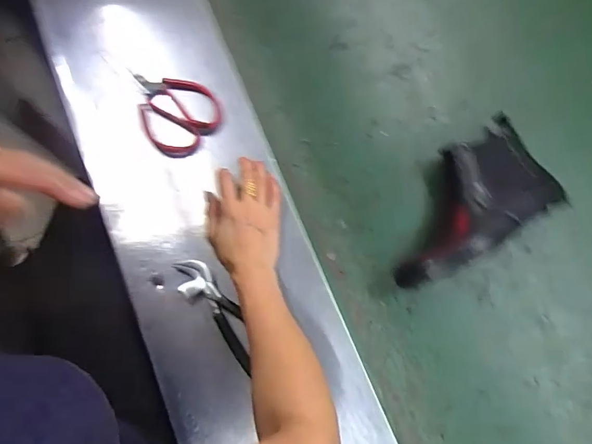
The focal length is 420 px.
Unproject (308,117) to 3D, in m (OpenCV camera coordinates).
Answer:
(0.019, -0.155, 0.616)

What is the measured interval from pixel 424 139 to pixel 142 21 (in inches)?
17.93

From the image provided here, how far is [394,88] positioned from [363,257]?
26.2cm

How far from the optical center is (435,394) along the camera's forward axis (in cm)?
51.6

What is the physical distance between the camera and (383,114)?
0.62 meters

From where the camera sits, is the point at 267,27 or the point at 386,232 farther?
the point at 267,27

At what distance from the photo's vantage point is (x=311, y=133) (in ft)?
2.00

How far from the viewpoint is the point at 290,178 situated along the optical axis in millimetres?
586

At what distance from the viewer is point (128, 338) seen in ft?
1.66

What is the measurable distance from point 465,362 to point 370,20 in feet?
1.70

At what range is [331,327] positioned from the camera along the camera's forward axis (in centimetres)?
50.6

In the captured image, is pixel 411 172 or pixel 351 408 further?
pixel 411 172

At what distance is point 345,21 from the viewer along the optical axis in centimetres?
64.9

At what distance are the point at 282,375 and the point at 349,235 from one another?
23.9cm

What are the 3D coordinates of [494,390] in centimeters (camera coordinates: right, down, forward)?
(24.9, 21.2, 52.2)

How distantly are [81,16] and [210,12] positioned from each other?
0.605 ft

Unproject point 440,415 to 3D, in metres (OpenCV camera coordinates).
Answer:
(0.176, 0.236, 0.508)

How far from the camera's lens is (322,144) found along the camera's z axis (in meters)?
0.61

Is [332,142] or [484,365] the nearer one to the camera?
[484,365]

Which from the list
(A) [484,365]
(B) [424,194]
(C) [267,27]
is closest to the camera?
(A) [484,365]

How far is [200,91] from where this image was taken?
22.82 inches

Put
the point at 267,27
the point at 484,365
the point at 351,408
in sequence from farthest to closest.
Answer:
the point at 267,27
the point at 484,365
the point at 351,408

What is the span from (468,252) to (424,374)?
165 millimetres
